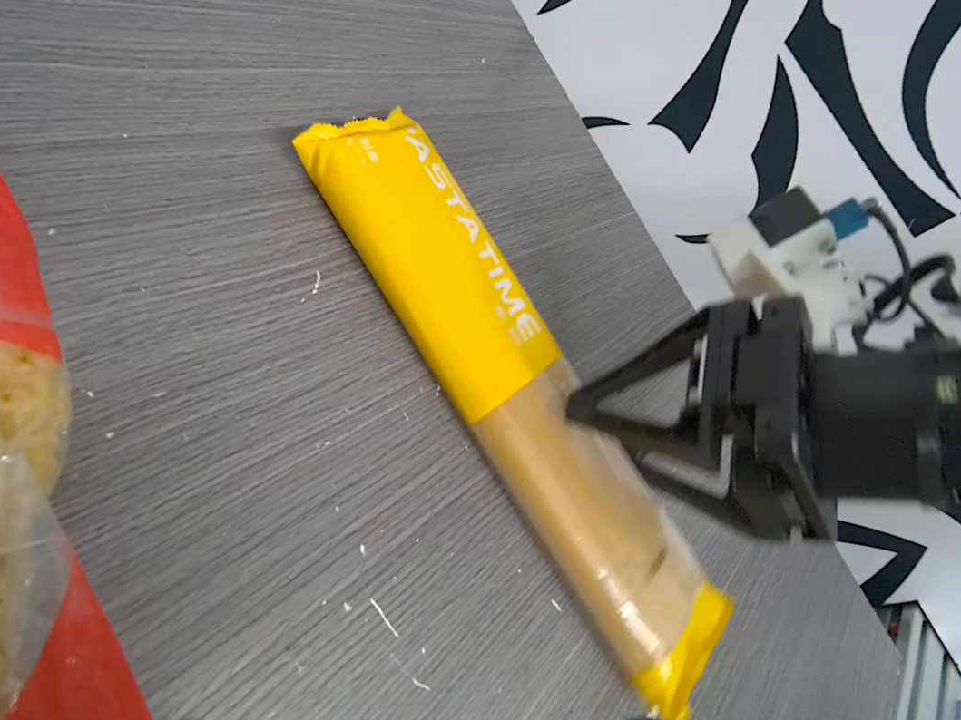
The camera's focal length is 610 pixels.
- sensor-to-yellow spaghetti pack seen at (x=379, y=172) distance: 28 cm.
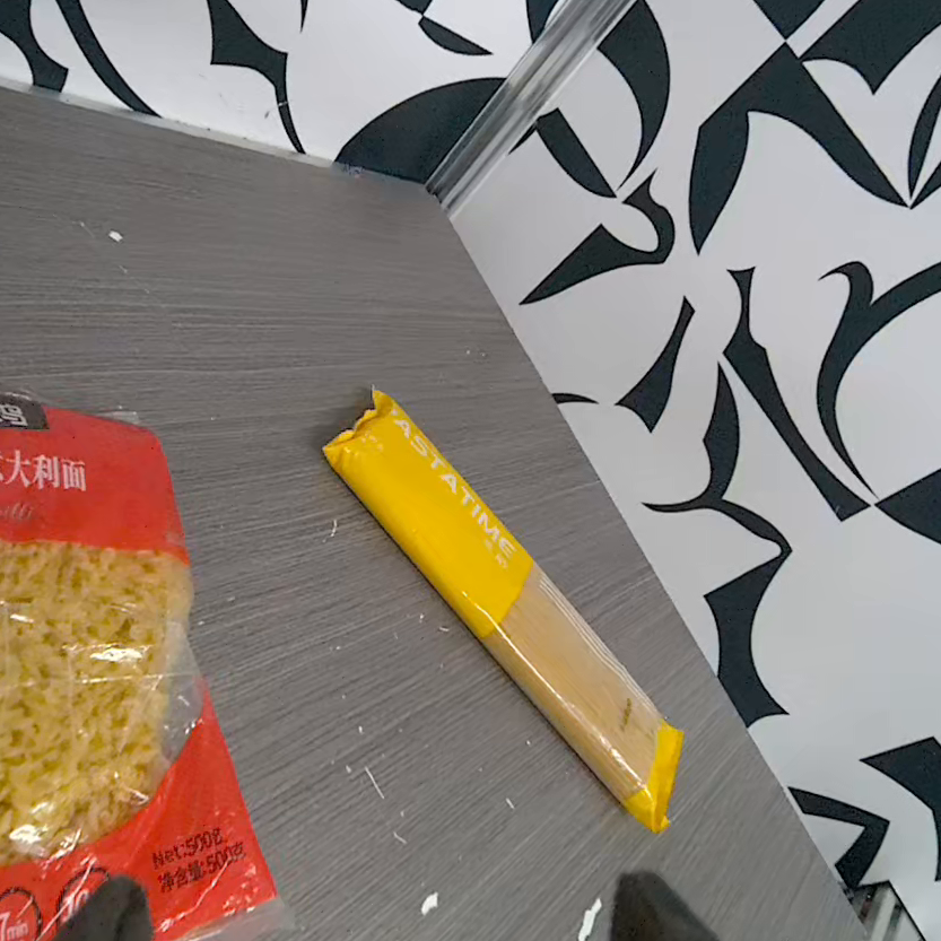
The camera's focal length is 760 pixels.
- sensor-to-yellow spaghetti pack seen at (x=472, y=559) distance: 47 cm.
